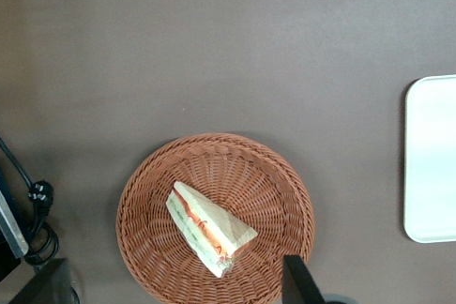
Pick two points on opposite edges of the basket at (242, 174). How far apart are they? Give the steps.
True size ~ 28.8 cm
Edge pixels: (157, 299), (271, 150)
Size in pixels = sqrt((271 - 157)**2 + (299 - 150)**2) = 188 px
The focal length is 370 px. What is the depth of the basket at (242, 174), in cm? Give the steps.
Distance from the camera = focal length * true size / size in pixels = 370 * 28.8 / 188 = 56.7 cm
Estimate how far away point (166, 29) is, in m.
0.538
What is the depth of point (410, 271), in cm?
60.5
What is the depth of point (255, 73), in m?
0.548
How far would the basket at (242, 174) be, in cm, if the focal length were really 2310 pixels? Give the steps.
Distance from the camera = focal length * true size / size in pixels = 2310 * 28.8 / 188 = 353.9 cm
